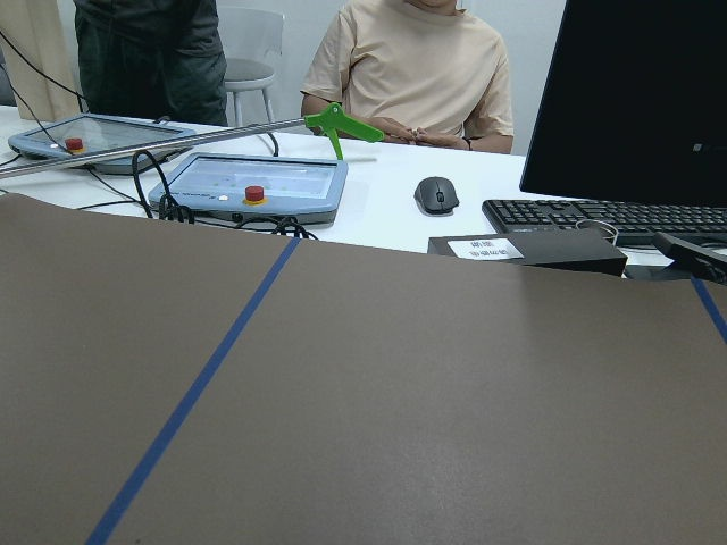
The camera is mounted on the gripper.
### Could you tell me how far apart the spot at pixel (x=389, y=278) and the spot at pixel (x=48, y=51) really are?
1087 mm

### Any idea how far the spot at pixel (x=167, y=56) is from the spot at pixel (x=155, y=311)?
1223 mm

### The spot at pixel (x=113, y=63) and the spot at pixel (x=644, y=181): distance?
1390 mm

